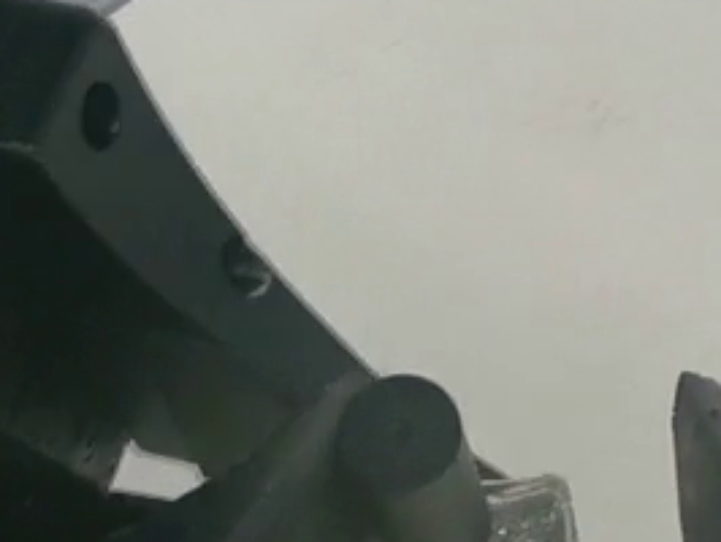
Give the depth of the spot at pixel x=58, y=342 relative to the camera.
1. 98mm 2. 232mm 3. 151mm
3.
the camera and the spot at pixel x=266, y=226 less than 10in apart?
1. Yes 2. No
2.
